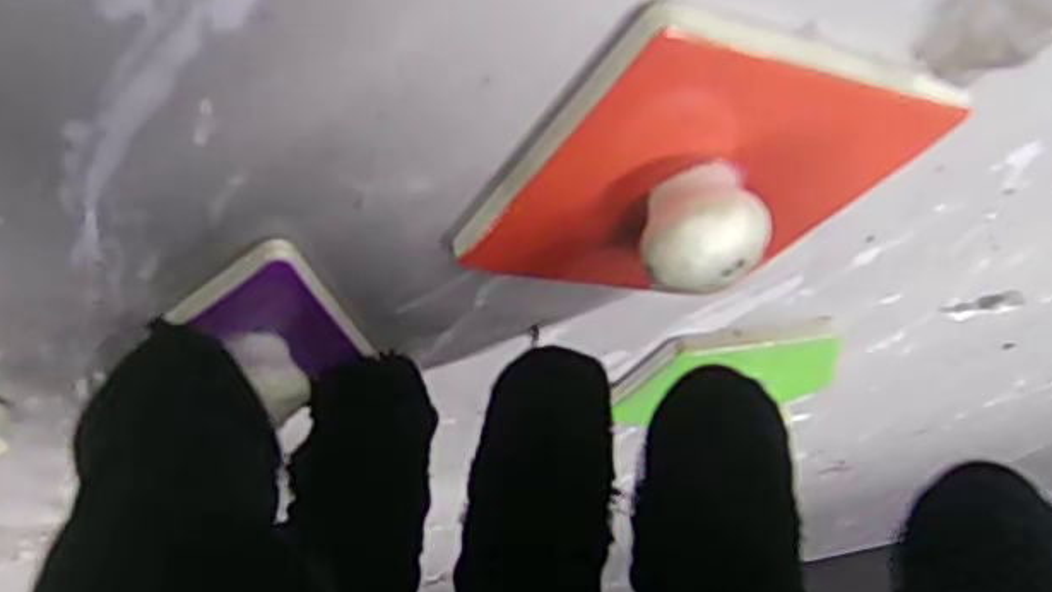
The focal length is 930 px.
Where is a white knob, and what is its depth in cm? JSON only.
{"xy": [709, 223], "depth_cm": 9.7}
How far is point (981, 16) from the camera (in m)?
0.09
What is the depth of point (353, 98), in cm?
8.7
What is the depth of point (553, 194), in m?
0.10
